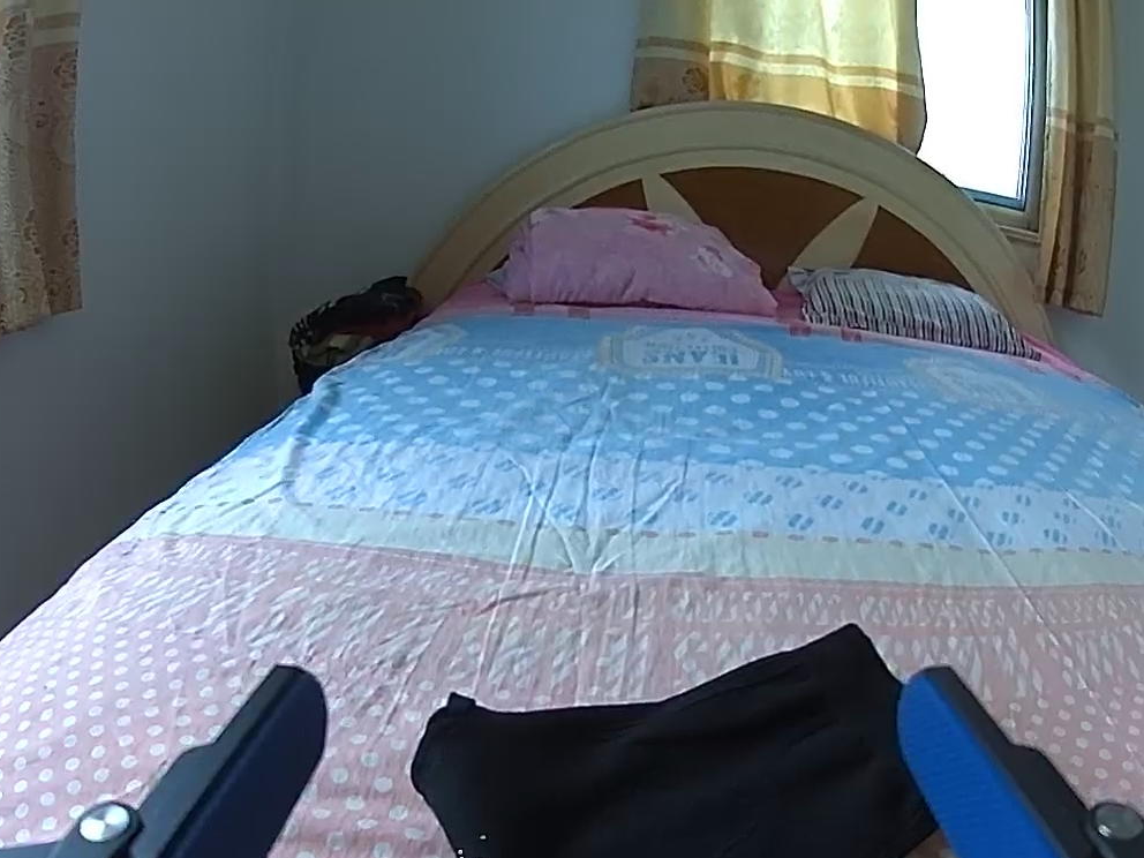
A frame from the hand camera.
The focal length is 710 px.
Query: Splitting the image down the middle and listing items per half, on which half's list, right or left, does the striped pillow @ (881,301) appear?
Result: Right.
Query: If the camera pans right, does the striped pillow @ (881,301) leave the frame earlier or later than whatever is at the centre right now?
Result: Later.
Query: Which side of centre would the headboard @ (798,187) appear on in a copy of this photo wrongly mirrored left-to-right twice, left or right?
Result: Right.
